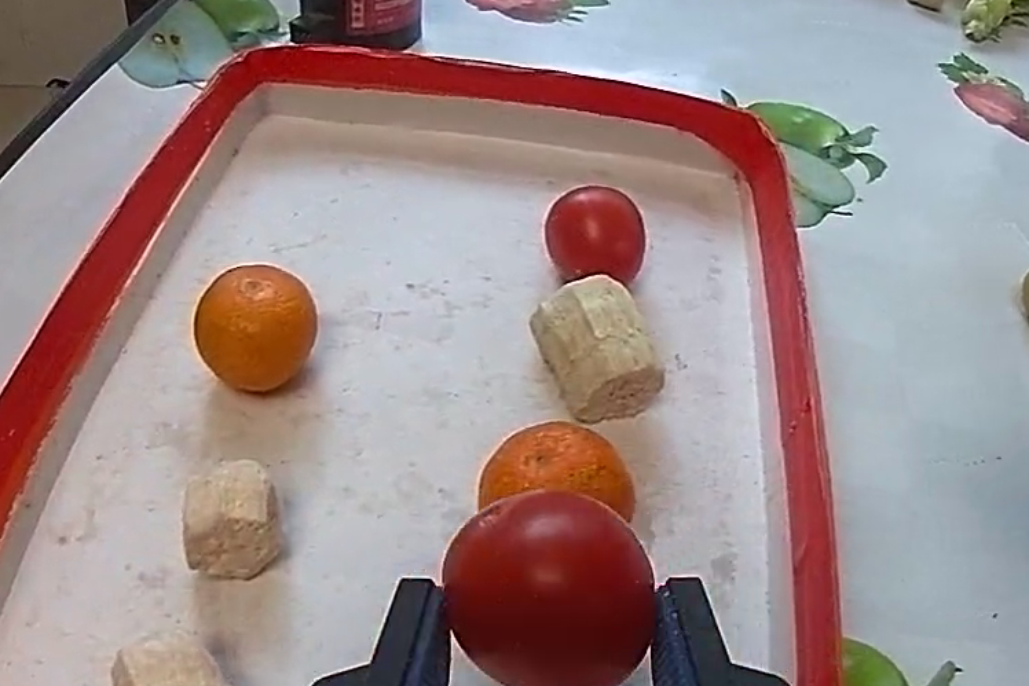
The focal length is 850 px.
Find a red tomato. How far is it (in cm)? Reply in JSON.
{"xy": [546, 578], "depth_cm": 11.3}
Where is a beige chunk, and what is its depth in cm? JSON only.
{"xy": [592, 336], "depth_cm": 22.5}
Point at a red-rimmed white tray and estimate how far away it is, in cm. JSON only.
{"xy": [401, 180], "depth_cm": 29.5}
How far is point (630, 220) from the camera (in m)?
0.255
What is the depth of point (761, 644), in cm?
19.9
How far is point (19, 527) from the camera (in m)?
0.187
